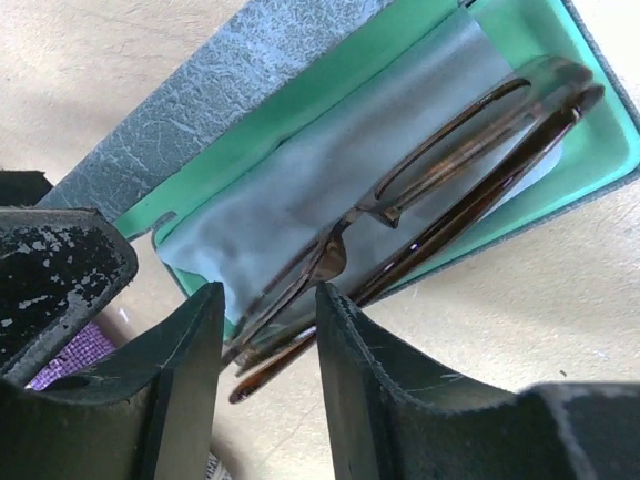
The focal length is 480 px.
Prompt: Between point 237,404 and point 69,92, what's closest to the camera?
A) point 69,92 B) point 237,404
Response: A

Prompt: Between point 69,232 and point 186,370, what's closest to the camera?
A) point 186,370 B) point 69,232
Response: B

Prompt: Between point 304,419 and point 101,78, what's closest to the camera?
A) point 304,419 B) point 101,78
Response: B

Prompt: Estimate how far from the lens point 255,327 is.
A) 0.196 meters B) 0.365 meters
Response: A

